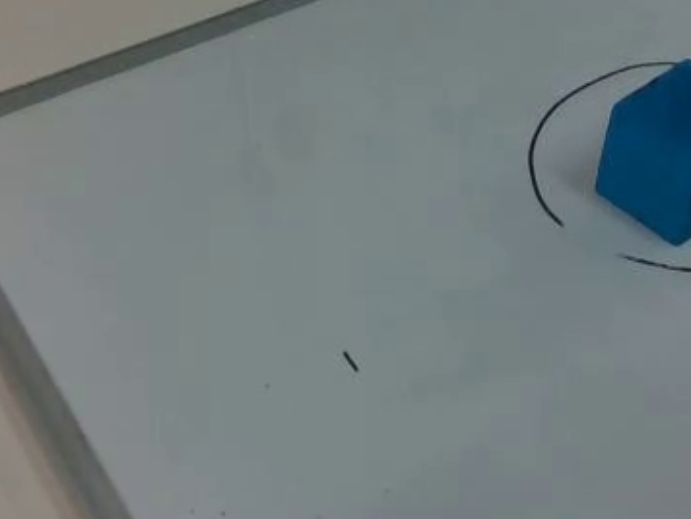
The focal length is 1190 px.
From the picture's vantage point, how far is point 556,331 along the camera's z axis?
49.0cm

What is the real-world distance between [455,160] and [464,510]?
0.625 feet

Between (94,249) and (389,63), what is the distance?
7.27 inches

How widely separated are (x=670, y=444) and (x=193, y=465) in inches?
7.19

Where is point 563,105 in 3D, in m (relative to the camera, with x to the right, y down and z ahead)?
(0.107, -0.075, 0.589)

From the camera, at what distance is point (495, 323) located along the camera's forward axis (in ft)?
1.620

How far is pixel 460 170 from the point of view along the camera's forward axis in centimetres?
55.8

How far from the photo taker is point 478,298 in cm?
50.3

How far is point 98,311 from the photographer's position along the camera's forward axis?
19.82 inches

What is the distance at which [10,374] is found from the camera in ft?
1.582

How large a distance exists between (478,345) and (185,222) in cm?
14.6

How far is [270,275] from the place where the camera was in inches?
20.29

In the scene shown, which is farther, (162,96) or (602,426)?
(162,96)

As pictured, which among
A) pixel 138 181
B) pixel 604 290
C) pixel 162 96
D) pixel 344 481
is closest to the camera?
pixel 344 481

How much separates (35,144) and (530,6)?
267 millimetres

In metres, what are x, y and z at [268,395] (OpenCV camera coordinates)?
(-0.031, 0.054, 0.470)

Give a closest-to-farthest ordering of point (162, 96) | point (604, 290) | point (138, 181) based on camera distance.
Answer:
point (604, 290), point (138, 181), point (162, 96)

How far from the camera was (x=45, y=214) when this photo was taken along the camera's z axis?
0.545 meters

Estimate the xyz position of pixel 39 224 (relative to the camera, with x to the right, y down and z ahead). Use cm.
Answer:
(-13.7, -1.5, 54.0)

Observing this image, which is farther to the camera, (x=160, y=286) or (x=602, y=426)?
(x=160, y=286)

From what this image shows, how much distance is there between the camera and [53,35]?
640 millimetres

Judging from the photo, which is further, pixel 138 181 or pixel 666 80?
pixel 138 181

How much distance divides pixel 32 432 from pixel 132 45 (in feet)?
0.798
